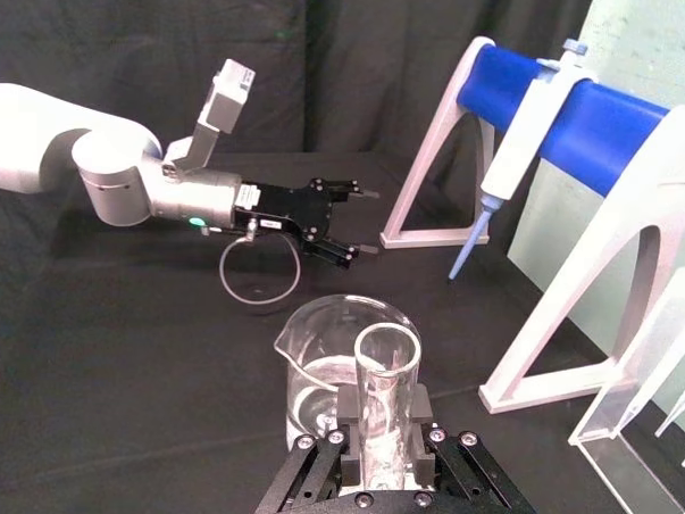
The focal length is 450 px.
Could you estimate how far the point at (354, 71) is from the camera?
821 millimeters

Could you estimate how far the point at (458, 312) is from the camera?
528 millimeters

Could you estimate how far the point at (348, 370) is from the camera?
375 millimeters

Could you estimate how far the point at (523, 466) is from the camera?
369 millimeters

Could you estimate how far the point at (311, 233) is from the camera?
442 millimeters

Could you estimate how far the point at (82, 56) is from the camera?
711 millimeters

